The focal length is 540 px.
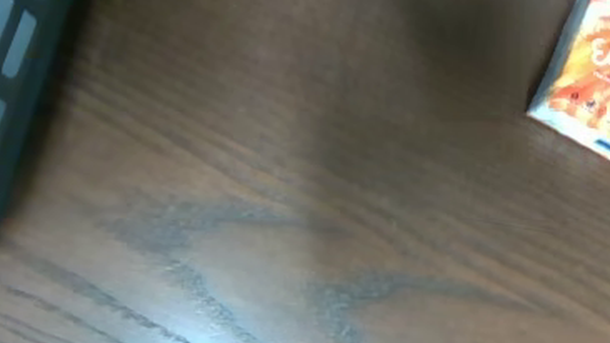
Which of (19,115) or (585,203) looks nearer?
(19,115)

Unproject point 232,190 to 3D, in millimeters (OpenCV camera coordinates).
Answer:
(-35, 10, 267)

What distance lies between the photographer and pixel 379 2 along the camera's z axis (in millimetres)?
280

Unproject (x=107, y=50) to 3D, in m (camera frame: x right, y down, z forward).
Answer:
(-0.096, -0.059, 0.276)

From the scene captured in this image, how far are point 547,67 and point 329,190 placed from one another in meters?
0.130

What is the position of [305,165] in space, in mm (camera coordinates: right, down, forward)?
(1, -3, 269)

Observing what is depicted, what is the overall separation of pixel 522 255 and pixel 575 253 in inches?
1.10

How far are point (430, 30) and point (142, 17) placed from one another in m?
0.145

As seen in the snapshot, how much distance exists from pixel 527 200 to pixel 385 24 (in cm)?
11.5

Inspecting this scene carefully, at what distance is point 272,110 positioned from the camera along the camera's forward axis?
272 millimetres

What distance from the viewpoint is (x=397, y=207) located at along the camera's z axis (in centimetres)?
26.6

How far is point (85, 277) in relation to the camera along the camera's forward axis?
262 millimetres

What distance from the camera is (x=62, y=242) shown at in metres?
0.264

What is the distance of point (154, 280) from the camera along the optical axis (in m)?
0.262

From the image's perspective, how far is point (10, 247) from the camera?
26.4 cm

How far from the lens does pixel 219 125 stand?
27.1 centimetres

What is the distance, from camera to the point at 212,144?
27.0 cm

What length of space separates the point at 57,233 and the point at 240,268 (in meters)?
0.089

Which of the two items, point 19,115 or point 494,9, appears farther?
point 494,9

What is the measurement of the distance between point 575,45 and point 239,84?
6.35 inches

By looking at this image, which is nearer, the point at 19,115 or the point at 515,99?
the point at 19,115
